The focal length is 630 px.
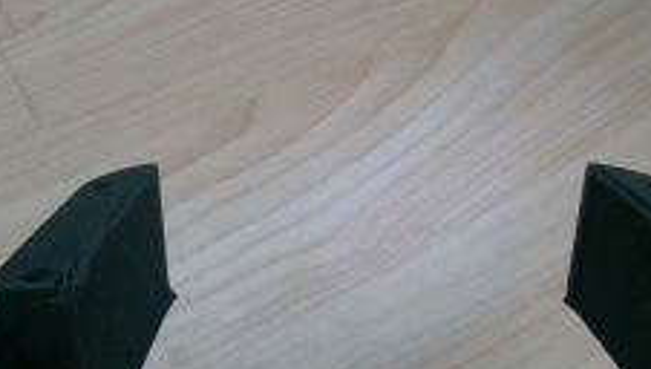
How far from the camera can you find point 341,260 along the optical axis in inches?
7.19

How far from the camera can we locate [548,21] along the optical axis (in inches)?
10.06

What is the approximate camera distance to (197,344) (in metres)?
0.165

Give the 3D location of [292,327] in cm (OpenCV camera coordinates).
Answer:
(-0.9, 3.9, 16.9)

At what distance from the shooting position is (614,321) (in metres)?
0.094

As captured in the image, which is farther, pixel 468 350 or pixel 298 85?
pixel 298 85

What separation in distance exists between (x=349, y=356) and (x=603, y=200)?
8.7cm

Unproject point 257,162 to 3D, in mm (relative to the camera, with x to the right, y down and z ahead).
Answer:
(-22, -7, 207)

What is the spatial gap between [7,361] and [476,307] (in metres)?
0.129

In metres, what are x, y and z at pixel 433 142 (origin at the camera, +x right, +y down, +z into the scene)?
(0.036, -0.014, 0.212)

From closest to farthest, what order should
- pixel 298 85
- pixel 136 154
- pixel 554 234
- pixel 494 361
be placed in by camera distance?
1. pixel 494 361
2. pixel 554 234
3. pixel 136 154
4. pixel 298 85

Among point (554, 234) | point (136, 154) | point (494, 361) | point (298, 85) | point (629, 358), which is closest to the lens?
point (629, 358)

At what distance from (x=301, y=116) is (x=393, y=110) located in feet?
0.107

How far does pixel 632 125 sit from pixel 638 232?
0.145 meters

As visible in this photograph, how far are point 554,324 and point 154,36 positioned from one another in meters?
0.181

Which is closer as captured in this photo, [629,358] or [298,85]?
[629,358]

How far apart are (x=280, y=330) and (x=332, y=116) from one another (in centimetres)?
8.3

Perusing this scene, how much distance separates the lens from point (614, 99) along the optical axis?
0.226 meters

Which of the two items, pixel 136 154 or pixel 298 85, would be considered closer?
pixel 136 154

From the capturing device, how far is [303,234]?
0.188 metres

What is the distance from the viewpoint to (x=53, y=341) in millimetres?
71

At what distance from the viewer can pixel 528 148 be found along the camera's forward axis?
0.692 ft

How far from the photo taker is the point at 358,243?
18.6 centimetres
